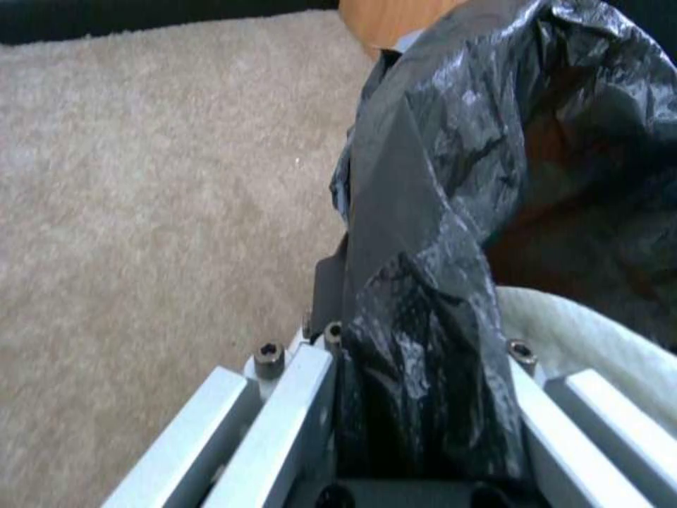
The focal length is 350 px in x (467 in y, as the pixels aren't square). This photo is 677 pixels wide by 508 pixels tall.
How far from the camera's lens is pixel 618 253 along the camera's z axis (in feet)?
0.608

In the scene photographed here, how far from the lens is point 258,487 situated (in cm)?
6.4

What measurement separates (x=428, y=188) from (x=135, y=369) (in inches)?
14.18

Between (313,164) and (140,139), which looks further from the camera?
(313,164)

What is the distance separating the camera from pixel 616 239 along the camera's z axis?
0.604 feet

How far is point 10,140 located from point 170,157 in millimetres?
179

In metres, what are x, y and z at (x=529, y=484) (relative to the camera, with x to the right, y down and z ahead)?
(0.042, 0.038, 0.073)

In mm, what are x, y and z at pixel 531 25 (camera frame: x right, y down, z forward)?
(77, -68, 134)

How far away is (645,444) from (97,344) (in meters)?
0.417

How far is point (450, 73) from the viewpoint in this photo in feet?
0.359

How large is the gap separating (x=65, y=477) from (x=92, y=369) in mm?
73

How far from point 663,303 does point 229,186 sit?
45.4cm

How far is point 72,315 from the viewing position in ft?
1.156

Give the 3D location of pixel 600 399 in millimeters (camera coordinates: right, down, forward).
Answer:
(60, 25, 77)

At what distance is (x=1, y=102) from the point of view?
0.435 m

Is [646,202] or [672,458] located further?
[646,202]

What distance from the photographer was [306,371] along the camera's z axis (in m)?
0.090

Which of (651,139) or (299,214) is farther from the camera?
(299,214)

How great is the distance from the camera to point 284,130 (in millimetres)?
564

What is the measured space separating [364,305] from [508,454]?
0.041 metres

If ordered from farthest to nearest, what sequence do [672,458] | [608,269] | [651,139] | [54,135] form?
[54,135], [608,269], [651,139], [672,458]

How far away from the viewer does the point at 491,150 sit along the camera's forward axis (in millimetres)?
112

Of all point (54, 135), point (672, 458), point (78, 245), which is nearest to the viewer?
point (672, 458)
